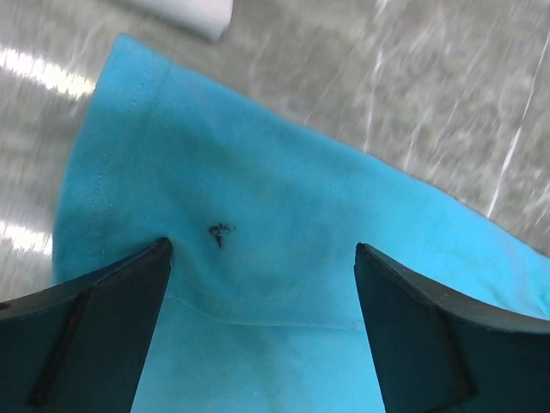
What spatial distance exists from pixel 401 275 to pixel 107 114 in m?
0.121

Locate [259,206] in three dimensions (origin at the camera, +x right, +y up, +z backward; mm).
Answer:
(-7, 1, -161)

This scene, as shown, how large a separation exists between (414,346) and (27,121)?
5.82 inches

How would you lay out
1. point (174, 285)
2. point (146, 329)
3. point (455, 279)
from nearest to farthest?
point (146, 329) → point (174, 285) → point (455, 279)

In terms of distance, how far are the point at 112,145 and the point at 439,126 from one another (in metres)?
0.179

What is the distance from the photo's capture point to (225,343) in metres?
0.172

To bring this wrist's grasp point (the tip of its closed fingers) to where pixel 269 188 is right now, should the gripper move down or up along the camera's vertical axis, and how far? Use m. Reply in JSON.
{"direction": "up", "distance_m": 0.027}

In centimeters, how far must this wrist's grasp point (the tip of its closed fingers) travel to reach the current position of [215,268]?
2.7

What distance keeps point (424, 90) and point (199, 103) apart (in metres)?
0.128

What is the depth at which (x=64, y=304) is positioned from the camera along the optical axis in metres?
0.077

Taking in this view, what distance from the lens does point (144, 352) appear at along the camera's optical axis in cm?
12.3

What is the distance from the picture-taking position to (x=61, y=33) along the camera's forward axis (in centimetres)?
12.0

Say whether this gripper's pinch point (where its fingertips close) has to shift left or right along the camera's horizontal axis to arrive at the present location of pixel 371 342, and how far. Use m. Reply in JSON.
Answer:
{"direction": "right", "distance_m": 0.042}

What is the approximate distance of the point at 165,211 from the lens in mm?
145

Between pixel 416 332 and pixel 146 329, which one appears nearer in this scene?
pixel 416 332

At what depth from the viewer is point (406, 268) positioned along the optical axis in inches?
4.37

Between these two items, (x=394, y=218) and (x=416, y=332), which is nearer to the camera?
(x=416, y=332)

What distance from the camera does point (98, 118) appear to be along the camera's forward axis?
0.422 ft

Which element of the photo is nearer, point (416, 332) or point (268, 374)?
point (416, 332)

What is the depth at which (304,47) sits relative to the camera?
15.6cm

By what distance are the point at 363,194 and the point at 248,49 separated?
9.4 cm

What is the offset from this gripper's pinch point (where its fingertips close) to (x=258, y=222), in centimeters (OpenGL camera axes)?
(-0.2, 1.1, -1.3)

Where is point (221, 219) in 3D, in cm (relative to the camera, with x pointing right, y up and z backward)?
(-2.4, -0.5, -15.5)

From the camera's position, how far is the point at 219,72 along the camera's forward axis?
5.69 inches

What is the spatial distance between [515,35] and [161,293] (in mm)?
253

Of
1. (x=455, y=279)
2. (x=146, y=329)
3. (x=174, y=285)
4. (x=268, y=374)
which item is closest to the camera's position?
(x=146, y=329)

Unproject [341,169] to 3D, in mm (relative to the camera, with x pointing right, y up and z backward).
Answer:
(36, 20, -176)
